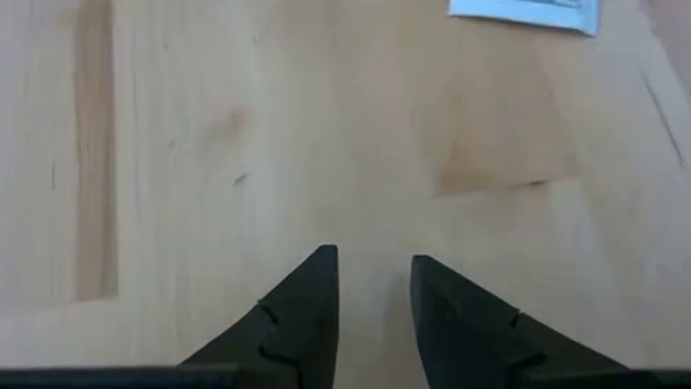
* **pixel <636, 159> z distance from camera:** 13.8 centimeters
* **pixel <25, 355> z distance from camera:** 10.7 centimeters
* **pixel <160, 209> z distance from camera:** 12.2 centimeters
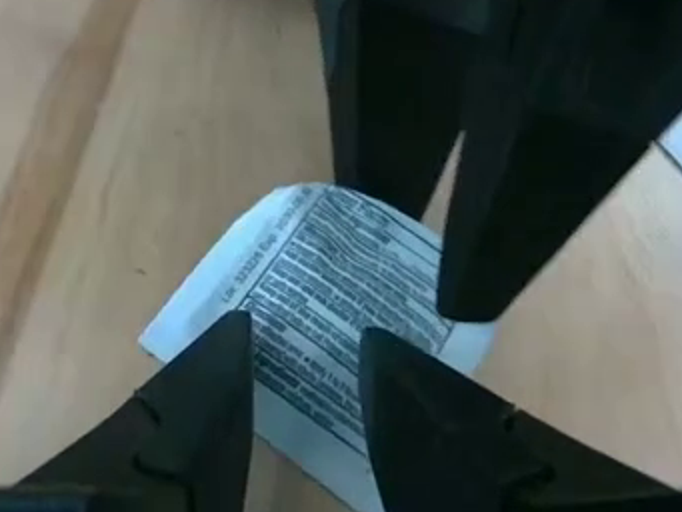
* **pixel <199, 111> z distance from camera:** 13.6 centimeters
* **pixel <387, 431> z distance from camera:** 9.4 centimeters
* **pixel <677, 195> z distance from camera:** 20.3 centimeters
